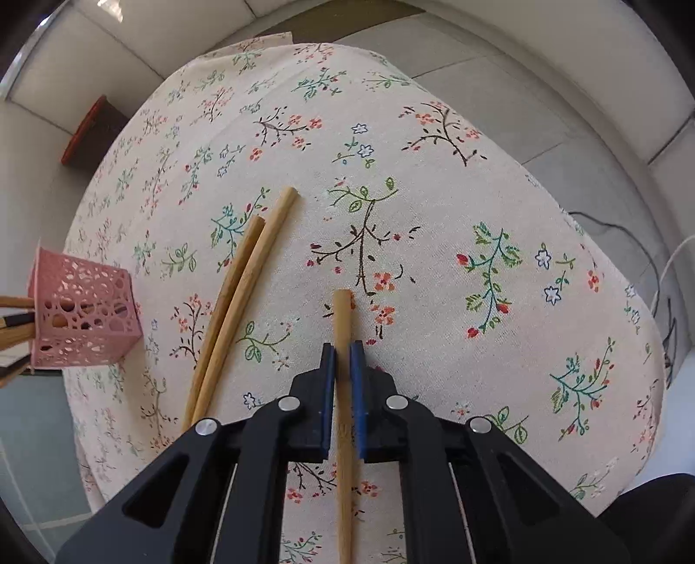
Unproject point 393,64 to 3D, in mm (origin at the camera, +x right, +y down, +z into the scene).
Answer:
(115, -509, 447)

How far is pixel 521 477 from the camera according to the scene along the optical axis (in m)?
0.047

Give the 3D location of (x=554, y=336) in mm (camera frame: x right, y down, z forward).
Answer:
(100, 23, 96)

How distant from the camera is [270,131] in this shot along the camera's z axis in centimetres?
16.0

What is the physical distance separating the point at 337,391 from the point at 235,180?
145 millimetres

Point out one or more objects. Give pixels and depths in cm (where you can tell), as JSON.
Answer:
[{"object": "floral tablecloth", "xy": [434, 208], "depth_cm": 12.2}, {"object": "single wooden chopstick", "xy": [341, 321], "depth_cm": 12.3}, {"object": "pink holder", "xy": [82, 316]}]

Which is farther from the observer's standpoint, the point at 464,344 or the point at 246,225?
the point at 246,225

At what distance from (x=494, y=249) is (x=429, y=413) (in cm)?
8.2

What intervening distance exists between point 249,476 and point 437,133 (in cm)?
17.0

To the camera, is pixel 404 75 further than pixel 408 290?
Yes

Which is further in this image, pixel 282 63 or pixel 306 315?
pixel 282 63

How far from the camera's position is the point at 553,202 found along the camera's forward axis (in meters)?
0.106

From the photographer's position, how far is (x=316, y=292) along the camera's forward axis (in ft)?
0.434

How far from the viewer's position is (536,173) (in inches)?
13.30

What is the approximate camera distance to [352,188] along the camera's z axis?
13.5 centimetres

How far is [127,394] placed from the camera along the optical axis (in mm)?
169

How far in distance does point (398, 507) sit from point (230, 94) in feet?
1.109

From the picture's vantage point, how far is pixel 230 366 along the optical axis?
14.0cm
